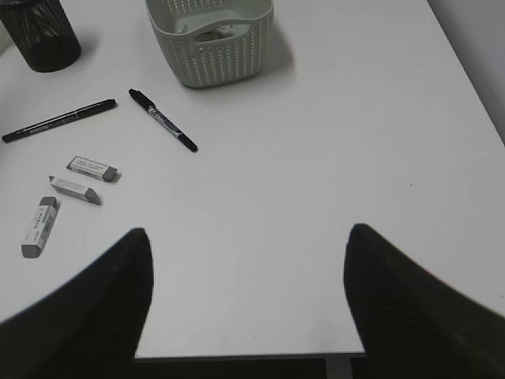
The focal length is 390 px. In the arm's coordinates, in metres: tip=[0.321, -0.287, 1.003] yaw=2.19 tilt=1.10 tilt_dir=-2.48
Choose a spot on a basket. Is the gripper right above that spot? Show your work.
Basket: pixel (213, 41)
Where the gripper would land: below the image
Gap right in the image ≈ -0.049 m
Gap up in the image ≈ 0.347 m
Image right, in the arm's axes = (cos(yaw), sin(yaw)) = (cos(2.19), sin(2.19)) = (-0.580, 0.814)
Image up, in the arm's axes = (-sin(yaw), cos(yaw)) = (-0.814, -0.580)
Move = gap right × image right + gap up × image up = -0.049 × (-0.580, 0.814) + 0.347 × (-0.814, -0.580) = (-0.254, -0.241) m
New position = tip + move = (0.321, -0.287) + (-0.254, -0.241) = (0.067, -0.528) m
Length of the move = √((-0.254)² + (-0.241)²) = 0.350 m
Lined up (within 0.02 m)? 0.350 ≥ 0.02, so no
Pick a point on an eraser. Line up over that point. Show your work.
Eraser: pixel (65, 187)
Where the gripper would land: below the image
Gap right in the image ≈ -0.209 m
Gap up in the image ≈ 0.194 m
Image right, in the arm's axes = (cos(yaw), sin(yaw)) = (cos(2.19), sin(2.19)) = (-0.580, 0.814)
Image up, in the arm's axes = (-sin(yaw), cos(yaw)) = (-0.814, -0.580)
Move = gap right × image right + gap up × image up = -0.209 × (-0.580, 0.814) + 0.194 × (-0.814, -0.580) = (-0.037, -0.283) m
New position = tip + move = (0.321, -0.287) + (-0.037, -0.283) = (0.284, -0.570) m
Length of the move = √((-0.037)² + (-0.283)²) = 0.285 m
Lined up before the move (within 0.02 m)? 0.285 ≥ 0.02, so no
